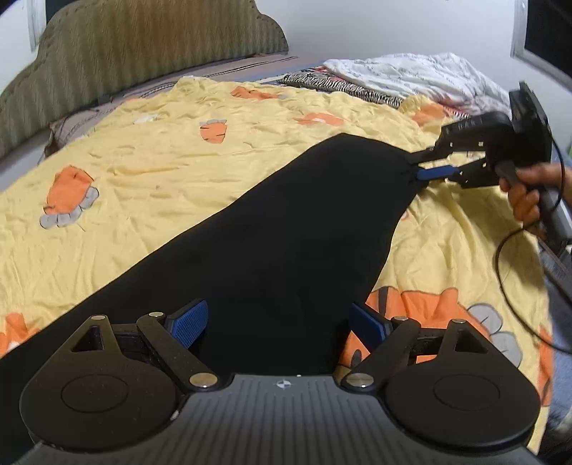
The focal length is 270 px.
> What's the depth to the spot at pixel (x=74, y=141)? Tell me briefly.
Around 46.8cm.
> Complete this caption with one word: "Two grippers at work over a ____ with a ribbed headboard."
Bed
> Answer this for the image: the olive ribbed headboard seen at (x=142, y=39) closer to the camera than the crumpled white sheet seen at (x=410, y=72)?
no
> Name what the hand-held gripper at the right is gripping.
The black pants
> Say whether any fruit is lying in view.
No, there isn't any.
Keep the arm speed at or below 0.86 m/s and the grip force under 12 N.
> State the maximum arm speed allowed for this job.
0.86 m/s
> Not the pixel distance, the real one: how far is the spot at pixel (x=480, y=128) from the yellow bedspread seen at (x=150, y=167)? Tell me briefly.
~40.5cm
